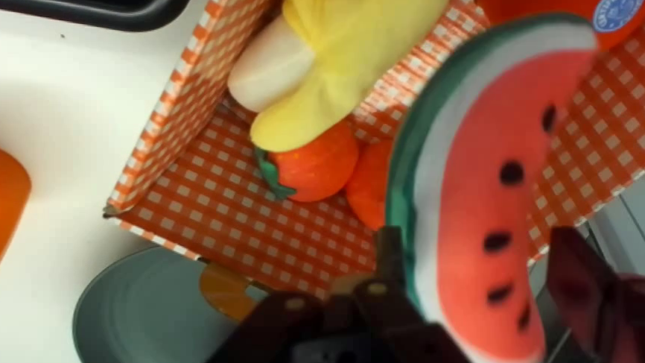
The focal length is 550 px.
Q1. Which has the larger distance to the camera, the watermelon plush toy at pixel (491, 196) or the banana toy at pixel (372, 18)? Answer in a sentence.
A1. Of the watermelon plush toy at pixel (491, 196) and the banana toy at pixel (372, 18), the camera is farther from the banana toy.

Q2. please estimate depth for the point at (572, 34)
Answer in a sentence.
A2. The picture puts the point at (572, 34) at a depth of 6.1 inches.

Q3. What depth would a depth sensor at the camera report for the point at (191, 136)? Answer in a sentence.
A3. The range from the camera to the point at (191, 136) is 11.4 inches.

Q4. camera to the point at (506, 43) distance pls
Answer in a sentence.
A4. The distance between the lens and the point at (506, 43) is 5.9 inches.

